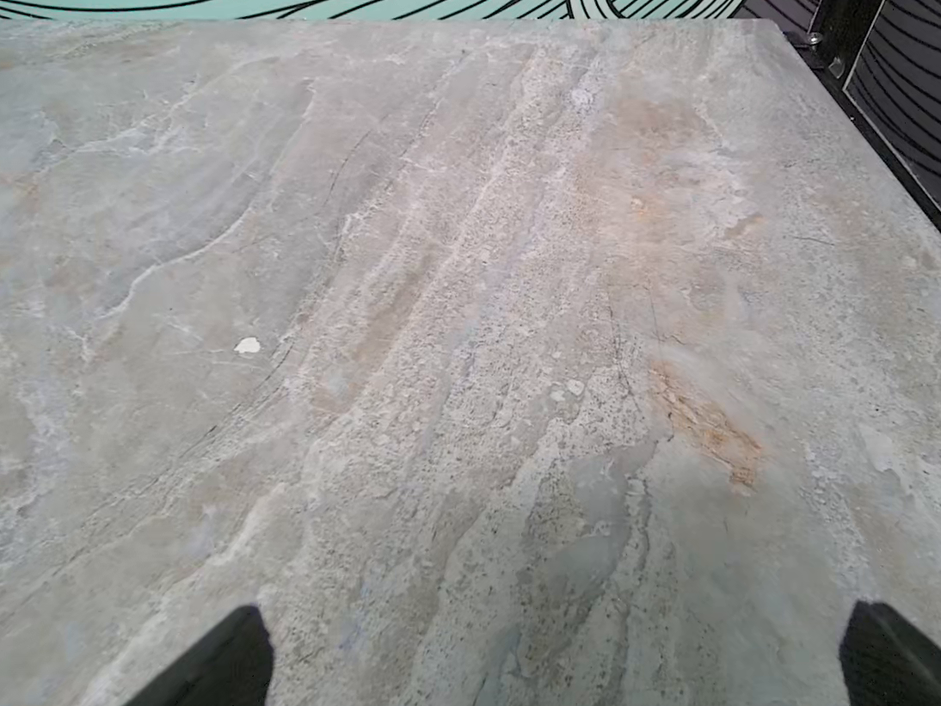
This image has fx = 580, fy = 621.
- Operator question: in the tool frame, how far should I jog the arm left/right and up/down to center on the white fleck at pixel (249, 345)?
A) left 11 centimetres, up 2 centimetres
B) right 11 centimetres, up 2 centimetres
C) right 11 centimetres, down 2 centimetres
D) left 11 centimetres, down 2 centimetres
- D
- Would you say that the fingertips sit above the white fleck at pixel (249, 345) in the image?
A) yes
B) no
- B
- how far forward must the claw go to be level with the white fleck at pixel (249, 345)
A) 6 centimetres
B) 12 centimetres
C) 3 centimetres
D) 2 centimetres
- B
